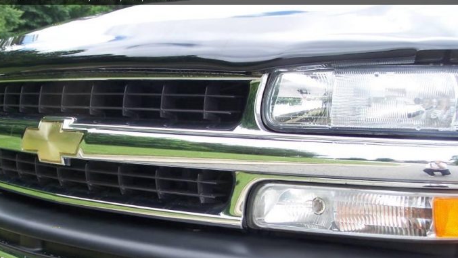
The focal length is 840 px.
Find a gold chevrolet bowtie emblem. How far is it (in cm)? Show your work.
Location: (52, 140)
Endpoints: (22, 141), (81, 139)
Size in pixels = √((81 - 22)² + (141 - 139)²) = 59 px
Physical size ≈ 17.8 cm
Distance = focal length · physical size / size in pixels = 840 · 17.8 / 59 = 253.4 cm
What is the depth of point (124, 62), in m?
2.381
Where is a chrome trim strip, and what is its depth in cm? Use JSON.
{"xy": [112, 76], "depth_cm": 244.3}
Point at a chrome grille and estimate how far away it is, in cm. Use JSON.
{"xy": [125, 101], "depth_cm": 245.6}
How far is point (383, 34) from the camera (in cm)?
207.9
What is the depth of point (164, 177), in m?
2.369
